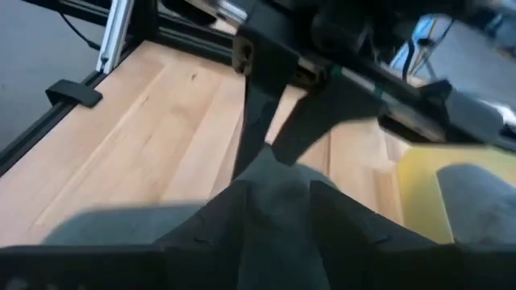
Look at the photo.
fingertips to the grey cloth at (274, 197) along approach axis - 0.2 in.
